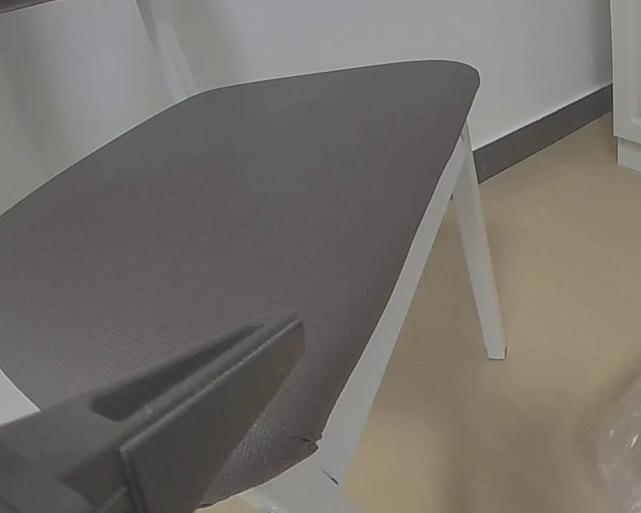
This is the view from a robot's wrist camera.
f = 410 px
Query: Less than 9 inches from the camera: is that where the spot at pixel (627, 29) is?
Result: no
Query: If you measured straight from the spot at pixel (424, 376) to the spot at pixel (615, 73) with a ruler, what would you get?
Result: The distance is about 27.7 inches.
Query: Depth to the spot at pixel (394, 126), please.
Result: It's about 10.1 inches away.
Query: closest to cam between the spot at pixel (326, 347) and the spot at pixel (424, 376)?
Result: The nearer one is the spot at pixel (326, 347).
